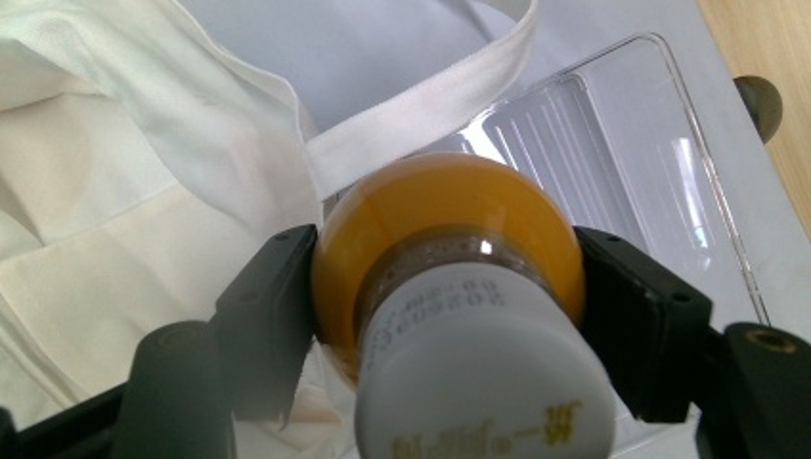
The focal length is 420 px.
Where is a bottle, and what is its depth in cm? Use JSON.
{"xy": [448, 291], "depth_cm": 6.0}
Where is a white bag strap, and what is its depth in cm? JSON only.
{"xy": [421, 115], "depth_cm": 16.8}
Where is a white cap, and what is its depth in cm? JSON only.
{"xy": [484, 387], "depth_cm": 5.4}
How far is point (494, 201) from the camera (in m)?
0.081
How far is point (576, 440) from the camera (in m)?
0.055
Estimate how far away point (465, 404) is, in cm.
5.4
